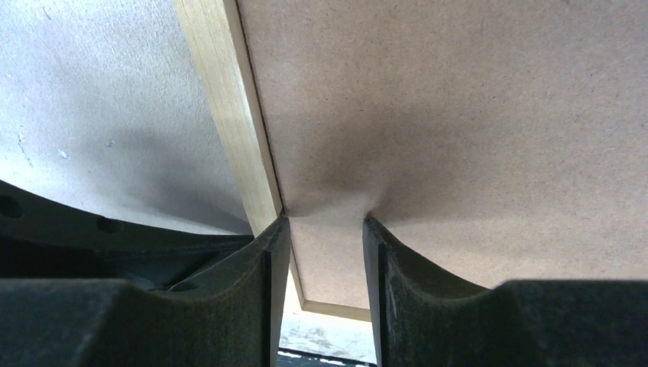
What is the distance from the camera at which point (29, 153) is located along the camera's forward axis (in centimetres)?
17.8

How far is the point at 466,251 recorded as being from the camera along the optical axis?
0.15 meters

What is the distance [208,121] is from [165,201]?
72 millimetres

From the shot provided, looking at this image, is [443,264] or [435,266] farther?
[443,264]

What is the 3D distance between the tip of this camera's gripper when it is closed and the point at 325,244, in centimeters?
2.5

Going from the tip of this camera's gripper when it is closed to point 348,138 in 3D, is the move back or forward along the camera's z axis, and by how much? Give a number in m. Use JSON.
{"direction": "back", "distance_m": 0.027}

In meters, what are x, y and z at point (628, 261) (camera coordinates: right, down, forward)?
(0.125, 0.030, 0.137)

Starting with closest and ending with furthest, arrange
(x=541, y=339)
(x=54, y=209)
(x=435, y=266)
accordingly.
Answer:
(x=541, y=339), (x=435, y=266), (x=54, y=209)

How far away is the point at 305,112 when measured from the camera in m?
0.12

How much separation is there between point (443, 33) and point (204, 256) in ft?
0.44

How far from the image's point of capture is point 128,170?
0.17m

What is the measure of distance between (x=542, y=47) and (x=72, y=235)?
16.0 cm

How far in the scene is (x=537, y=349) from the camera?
3.1cm

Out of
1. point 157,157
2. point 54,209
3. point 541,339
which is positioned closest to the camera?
point 541,339

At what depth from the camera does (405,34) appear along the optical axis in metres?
0.09

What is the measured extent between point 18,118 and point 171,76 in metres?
0.10

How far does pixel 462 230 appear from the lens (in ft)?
0.48

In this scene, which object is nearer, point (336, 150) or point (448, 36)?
point (448, 36)

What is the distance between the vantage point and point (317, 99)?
11.4cm

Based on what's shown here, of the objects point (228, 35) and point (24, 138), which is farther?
point (24, 138)

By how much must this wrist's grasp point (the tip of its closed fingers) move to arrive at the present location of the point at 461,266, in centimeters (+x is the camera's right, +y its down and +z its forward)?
(6.6, 2.3, 1.3)

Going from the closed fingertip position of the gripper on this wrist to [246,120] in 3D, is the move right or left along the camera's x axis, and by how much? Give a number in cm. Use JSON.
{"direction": "left", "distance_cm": 2.9}

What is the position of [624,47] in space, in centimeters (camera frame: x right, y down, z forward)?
(7.7, -3.7, 8.6)

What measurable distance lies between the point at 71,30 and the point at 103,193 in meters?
0.10

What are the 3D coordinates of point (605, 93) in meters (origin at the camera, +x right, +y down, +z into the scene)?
(0.079, -0.028, 0.094)

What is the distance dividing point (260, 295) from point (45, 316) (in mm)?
57

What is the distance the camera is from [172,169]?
0.16 meters
